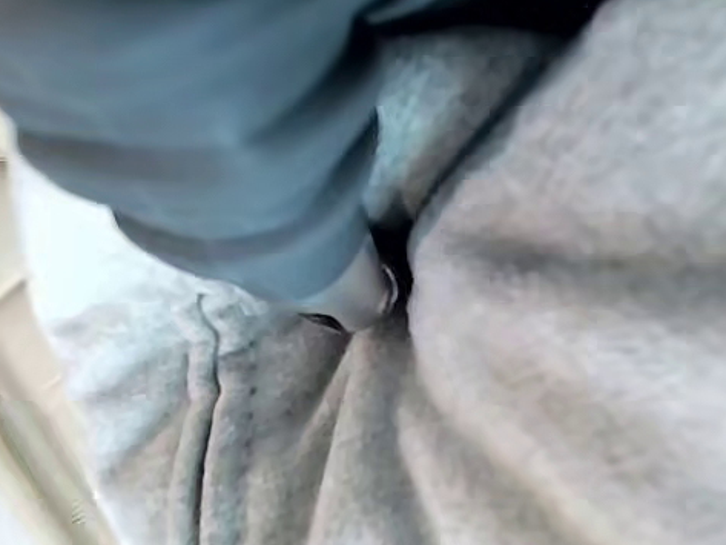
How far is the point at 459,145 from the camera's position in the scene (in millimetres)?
75

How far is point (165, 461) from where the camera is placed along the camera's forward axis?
0.114 m

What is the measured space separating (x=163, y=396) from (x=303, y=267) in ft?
0.218

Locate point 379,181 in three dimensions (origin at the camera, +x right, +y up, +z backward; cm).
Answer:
(0.3, 1.4, -7.8)

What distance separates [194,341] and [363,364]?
0.142 ft

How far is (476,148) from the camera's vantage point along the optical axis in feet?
0.237

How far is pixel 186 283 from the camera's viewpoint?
0.107m

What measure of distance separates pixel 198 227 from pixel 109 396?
0.214ft

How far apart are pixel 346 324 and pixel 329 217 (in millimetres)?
30

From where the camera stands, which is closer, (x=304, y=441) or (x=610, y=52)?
(x=610, y=52)

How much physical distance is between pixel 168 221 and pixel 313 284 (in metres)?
0.022

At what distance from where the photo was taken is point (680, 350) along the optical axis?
0.051m

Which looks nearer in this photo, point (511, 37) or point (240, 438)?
point (511, 37)

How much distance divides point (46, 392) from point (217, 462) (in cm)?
77.2

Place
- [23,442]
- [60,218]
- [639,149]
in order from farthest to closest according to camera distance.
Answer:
[23,442] > [60,218] > [639,149]

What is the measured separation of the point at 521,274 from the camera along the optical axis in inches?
2.58

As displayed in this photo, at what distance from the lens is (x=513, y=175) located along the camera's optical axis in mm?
67

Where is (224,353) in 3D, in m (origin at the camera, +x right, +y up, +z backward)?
(-0.030, -0.018, -0.105)

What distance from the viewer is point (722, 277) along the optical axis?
0.051m

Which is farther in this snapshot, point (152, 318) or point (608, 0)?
point (152, 318)

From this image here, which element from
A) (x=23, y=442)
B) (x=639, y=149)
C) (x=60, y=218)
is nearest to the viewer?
(x=639, y=149)

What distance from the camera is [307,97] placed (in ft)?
0.175

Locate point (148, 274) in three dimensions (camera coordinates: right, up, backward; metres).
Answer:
(-0.046, -0.001, -0.104)
